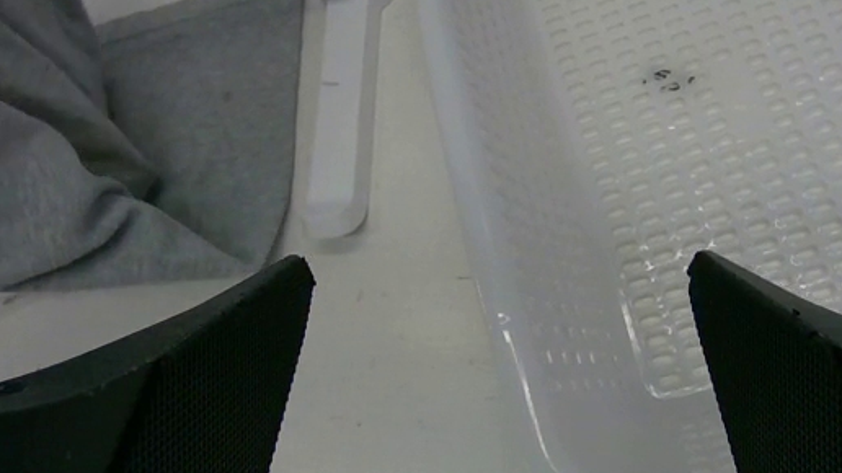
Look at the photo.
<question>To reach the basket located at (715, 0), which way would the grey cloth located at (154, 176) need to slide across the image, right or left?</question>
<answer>right</answer>
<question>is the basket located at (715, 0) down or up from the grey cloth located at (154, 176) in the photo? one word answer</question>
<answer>up</answer>
